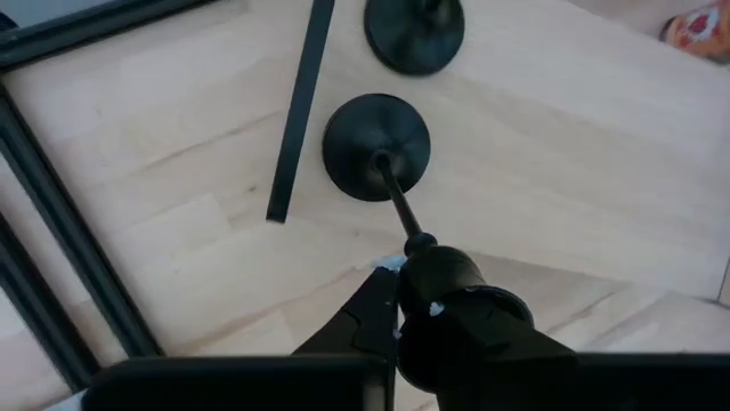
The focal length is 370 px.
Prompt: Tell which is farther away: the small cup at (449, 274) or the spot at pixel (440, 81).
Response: The spot at pixel (440, 81) is further.

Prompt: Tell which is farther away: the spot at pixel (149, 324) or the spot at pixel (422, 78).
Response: The spot at pixel (149, 324) is further.

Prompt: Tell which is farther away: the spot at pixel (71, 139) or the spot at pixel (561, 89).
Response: The spot at pixel (71, 139) is further.

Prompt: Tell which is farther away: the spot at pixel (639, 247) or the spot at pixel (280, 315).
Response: The spot at pixel (280, 315) is further.

